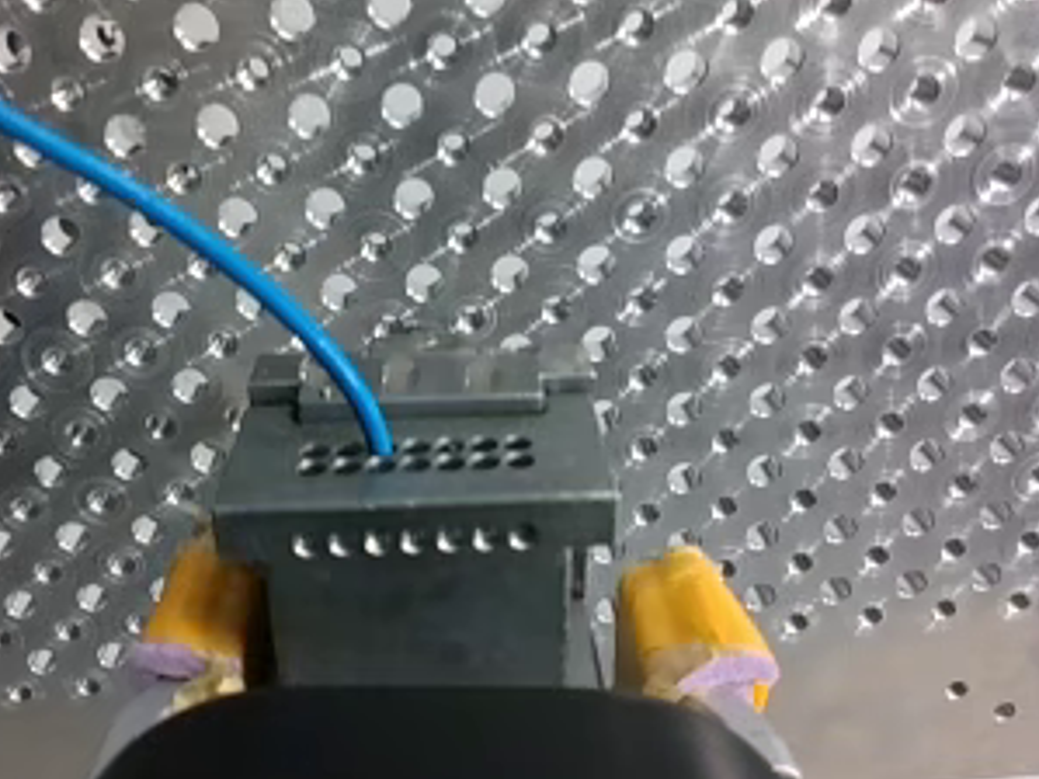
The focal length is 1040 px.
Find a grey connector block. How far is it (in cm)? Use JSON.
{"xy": [415, 547], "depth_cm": 10.9}
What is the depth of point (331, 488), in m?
0.109
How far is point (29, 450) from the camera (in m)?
0.265
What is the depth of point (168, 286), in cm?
24.4
